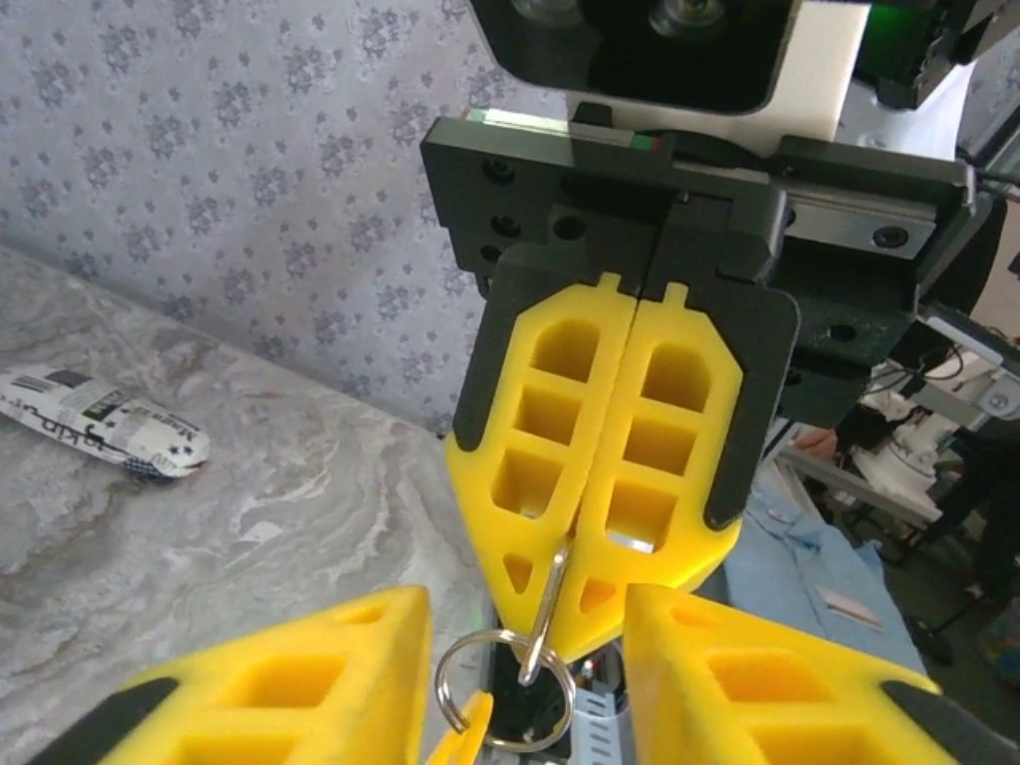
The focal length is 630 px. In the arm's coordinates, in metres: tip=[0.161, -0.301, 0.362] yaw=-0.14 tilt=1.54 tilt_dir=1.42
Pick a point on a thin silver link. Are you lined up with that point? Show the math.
Thin silver link: at (552, 593)
Spot straight below the gripper: (506, 648)
Error right in the image ≈ 0.005 m
Error up in the image ≈ 0.008 m
Image right, in the arm's axes = (cos(yaw), sin(yaw)) = (cos(-0.14), sin(-0.14)) = (0.990, -0.140)
Image up, in the arm's axes = (-sin(yaw), cos(yaw)) = (0.140, 0.990)
Move = error right × image right + error up × image up = 0.005 × (0.990, -0.140) + 0.008 × (0.140, 0.990) = (0.006, 0.007) m
Target = tip + move = (0.161, -0.301) + (0.006, 0.007) = (0.167, -0.294) m
Length of the move = √(0.006² + 0.007²) = 0.009 m
Lined up (within 0.02 m)? 0.009 < 0.02, so yes
